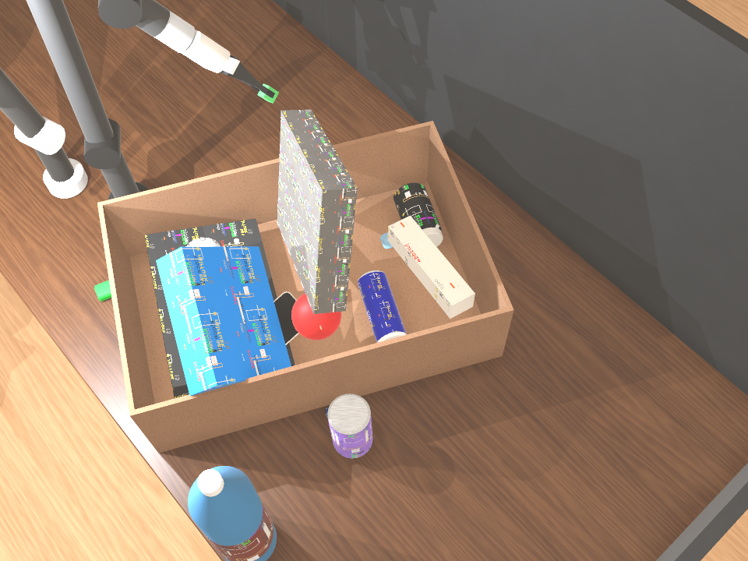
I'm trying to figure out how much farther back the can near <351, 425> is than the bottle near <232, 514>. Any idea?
19 cm
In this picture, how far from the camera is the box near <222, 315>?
126 cm
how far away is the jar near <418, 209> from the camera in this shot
152 cm
